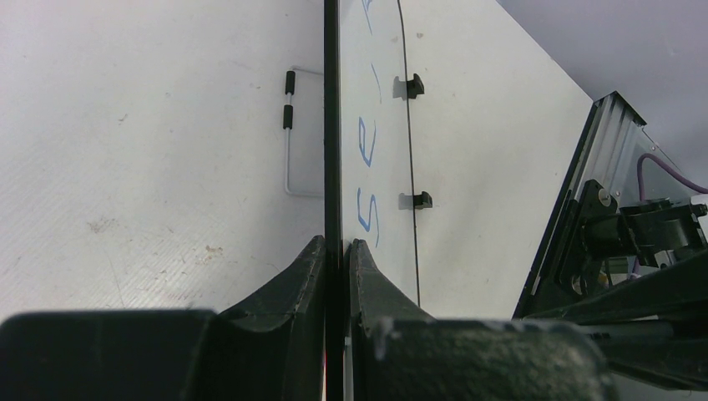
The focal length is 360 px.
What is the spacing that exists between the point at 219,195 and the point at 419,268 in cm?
24.0

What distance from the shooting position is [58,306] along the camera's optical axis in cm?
29.3

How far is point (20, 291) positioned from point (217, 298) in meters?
0.149

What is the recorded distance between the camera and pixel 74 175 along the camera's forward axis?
1.034 feet

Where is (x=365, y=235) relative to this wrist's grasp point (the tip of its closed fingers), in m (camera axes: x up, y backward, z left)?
(0.003, -0.015, -0.011)

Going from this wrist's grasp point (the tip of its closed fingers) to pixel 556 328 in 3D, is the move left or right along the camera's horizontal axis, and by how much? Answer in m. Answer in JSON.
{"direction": "right", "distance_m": 0.024}

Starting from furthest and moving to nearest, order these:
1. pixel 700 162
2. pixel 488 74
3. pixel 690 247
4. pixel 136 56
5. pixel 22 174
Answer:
pixel 700 162
pixel 488 74
pixel 690 247
pixel 136 56
pixel 22 174

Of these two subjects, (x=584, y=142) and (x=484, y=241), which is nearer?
(x=484, y=241)

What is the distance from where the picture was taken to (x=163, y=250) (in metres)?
0.330

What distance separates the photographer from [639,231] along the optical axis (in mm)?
446

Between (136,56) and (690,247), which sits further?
(690,247)

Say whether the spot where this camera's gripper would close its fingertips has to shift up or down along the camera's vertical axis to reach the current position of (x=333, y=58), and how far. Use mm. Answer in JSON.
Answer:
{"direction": "up", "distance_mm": 73}

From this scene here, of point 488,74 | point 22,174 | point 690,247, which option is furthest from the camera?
point 488,74

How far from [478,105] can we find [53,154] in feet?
1.653

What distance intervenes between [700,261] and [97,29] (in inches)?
19.06

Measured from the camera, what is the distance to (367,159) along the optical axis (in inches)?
7.10

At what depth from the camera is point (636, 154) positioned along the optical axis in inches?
25.77

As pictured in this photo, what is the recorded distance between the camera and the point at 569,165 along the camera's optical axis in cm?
57.5

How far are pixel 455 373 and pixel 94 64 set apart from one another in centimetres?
42.6

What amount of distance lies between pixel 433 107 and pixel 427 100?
13mm

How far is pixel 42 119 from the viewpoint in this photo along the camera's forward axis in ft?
1.030

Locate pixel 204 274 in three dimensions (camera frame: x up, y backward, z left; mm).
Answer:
(-65, -340, 139)

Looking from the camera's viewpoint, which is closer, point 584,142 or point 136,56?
point 136,56

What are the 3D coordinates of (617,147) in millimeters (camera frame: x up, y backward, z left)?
(102, -635, -472)

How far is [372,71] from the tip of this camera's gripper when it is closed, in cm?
11.3

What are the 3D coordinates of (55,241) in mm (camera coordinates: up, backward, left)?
(-31, -300, 250)

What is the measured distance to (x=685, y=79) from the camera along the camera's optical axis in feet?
1.935
